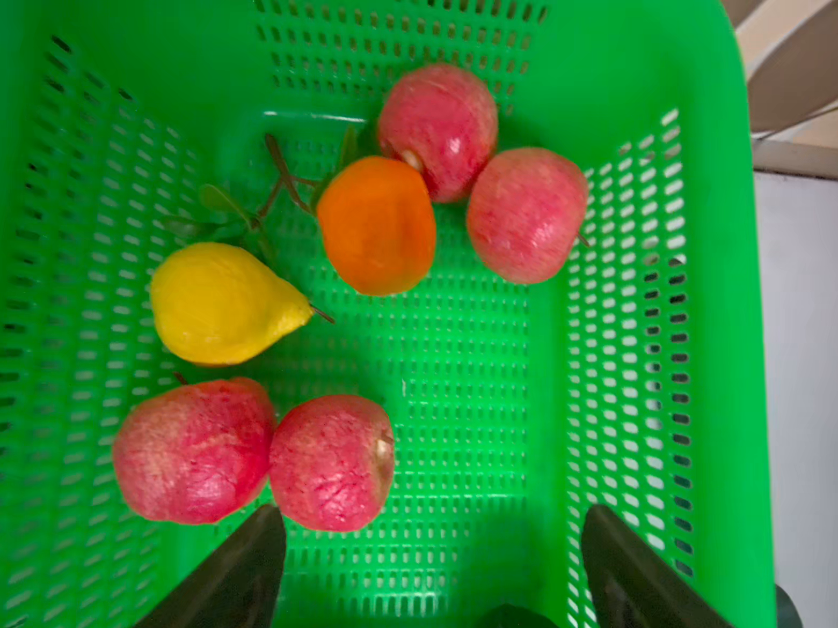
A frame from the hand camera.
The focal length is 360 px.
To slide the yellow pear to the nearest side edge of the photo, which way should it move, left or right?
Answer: left
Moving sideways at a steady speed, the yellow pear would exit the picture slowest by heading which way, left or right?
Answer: right
